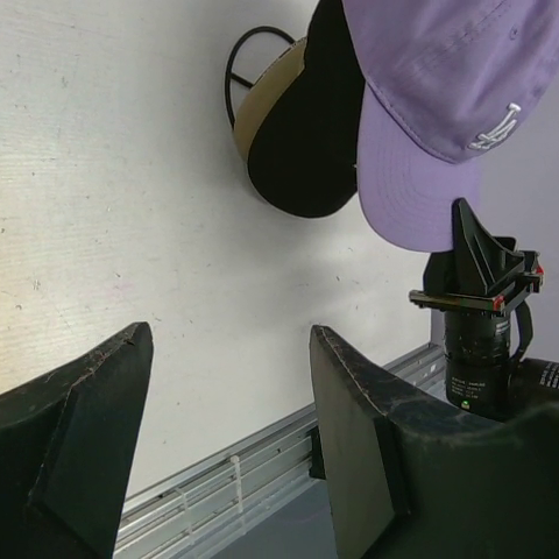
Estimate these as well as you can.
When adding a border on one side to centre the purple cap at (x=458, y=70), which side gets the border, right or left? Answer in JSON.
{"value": "right"}
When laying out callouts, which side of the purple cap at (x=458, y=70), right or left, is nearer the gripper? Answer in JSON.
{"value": "left"}
